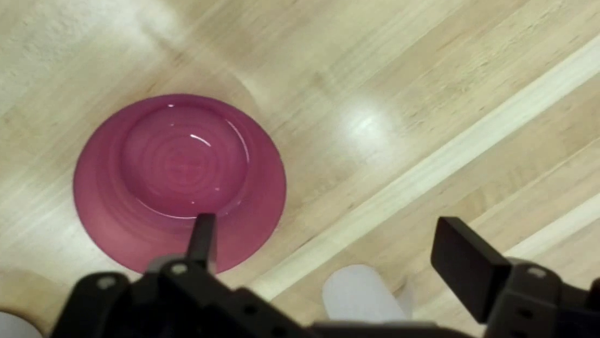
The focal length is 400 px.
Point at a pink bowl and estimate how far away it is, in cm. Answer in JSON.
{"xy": [179, 157], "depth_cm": 26.3}
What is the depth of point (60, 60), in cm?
22.6
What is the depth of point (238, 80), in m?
0.245
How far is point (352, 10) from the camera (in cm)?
23.6
